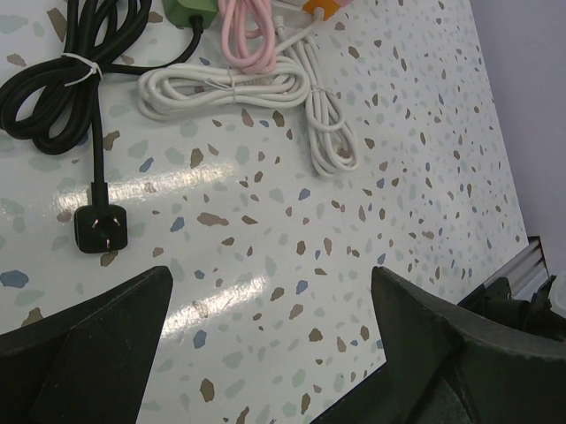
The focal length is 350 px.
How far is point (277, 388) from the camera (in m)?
0.343
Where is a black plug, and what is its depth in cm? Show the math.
Position in the image: (101, 223)
Edges: (98, 184), (102, 251)
Size in the image = sqrt((102 - 98)^2 + (251 - 184)^2) = 67 px
True size: about 5.0 cm
Depth = focal length * true size / size in the image = 350 * 5.0 / 67 = 26.1 cm
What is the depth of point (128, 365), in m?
0.107
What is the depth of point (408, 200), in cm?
50.2
